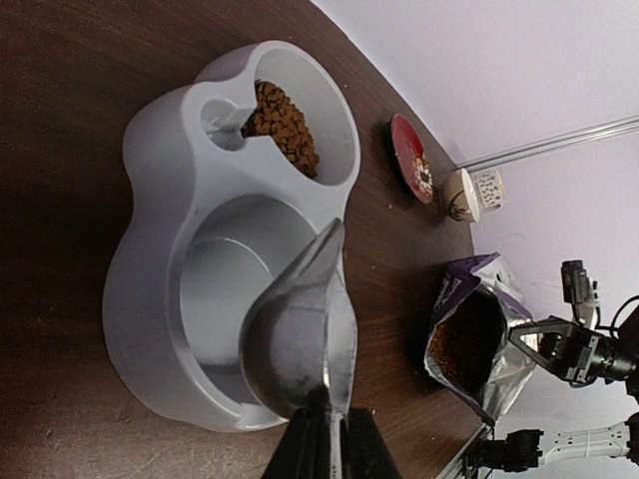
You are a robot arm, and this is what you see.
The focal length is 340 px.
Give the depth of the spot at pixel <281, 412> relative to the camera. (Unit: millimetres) 100 mm, roughly.
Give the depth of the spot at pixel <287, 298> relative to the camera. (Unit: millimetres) 104 mm, roughly.
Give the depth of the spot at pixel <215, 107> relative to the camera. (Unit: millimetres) 177 mm, roughly.
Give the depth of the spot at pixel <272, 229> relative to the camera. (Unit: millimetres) 220 mm, roughly.
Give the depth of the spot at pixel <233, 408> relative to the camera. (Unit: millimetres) 143 mm, roughly.
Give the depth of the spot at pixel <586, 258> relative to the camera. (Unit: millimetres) 717 mm, roughly.
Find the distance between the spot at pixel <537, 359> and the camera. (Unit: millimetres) It's about 340 mm away.
